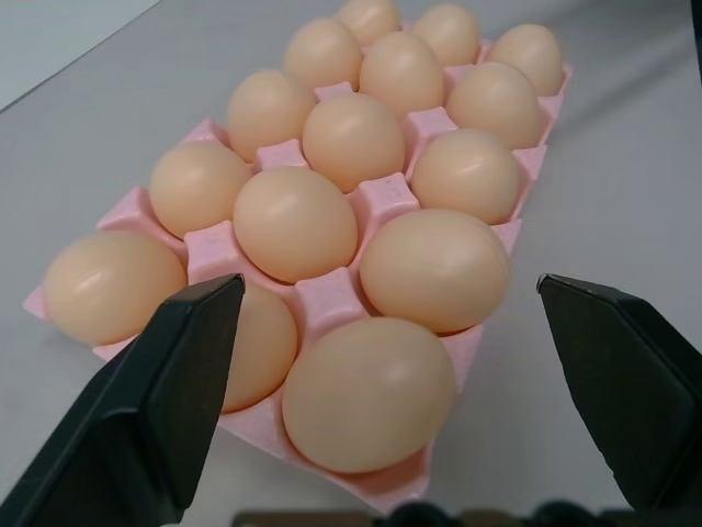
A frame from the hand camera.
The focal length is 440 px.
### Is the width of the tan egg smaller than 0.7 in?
No.

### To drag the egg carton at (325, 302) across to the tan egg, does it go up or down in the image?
Down.

